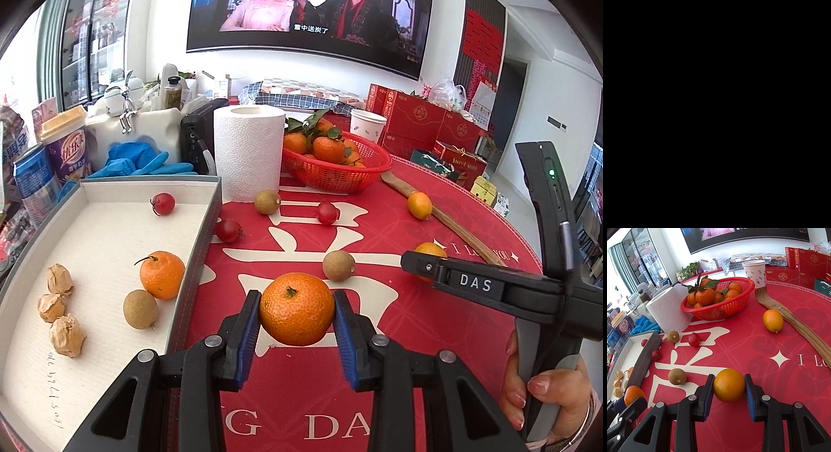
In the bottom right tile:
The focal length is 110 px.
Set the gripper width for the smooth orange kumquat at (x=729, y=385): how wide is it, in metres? about 0.030 metres
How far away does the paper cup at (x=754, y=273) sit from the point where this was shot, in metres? about 0.246 metres
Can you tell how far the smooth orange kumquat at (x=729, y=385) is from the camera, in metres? about 0.094 metres
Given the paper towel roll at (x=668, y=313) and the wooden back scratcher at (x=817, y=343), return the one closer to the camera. the wooden back scratcher
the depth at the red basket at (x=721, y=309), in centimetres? about 18.3 centimetres
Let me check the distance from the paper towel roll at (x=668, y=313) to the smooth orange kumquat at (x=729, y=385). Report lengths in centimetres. about 19.4 centimetres
